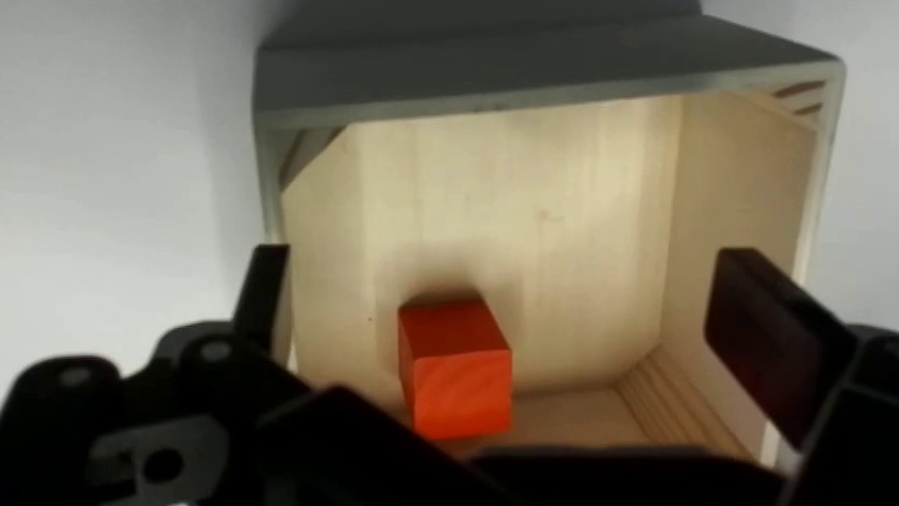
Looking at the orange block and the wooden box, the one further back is the orange block.
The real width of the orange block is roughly 3.4 centimeters.
